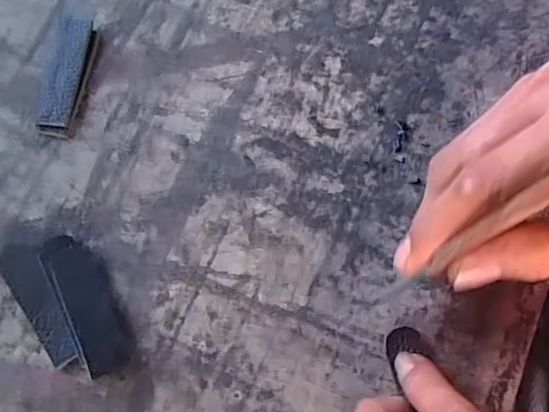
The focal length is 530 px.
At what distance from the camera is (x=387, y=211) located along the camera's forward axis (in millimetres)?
254

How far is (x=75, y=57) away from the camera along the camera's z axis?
0.889 feet

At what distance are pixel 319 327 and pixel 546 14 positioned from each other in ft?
0.69

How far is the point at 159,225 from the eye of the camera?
24.9 cm

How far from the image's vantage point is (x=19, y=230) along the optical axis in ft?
0.81

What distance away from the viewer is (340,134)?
26.5 centimetres

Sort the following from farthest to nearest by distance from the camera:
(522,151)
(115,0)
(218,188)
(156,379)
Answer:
(115,0), (218,188), (156,379), (522,151)

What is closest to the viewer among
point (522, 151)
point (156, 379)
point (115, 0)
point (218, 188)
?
point (522, 151)

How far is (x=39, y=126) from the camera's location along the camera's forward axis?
260mm

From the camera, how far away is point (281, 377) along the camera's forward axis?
232 mm

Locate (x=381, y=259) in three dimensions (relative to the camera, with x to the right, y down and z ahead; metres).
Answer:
(0.051, 0.025, 0.248)

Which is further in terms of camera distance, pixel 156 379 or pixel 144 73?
pixel 144 73

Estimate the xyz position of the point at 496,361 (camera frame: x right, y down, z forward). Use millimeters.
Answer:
(100, 70, 237)

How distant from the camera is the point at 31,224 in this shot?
247 mm

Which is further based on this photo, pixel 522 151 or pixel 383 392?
pixel 383 392

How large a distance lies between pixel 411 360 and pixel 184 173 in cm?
13.5

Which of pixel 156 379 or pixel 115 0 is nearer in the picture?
pixel 156 379

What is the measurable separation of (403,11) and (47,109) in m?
0.19

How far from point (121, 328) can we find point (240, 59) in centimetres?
14.7

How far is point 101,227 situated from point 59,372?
0.217 ft

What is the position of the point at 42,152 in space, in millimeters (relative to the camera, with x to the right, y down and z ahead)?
(-114, -26, 258)

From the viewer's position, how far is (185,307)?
239 millimetres

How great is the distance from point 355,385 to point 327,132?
0.12 metres
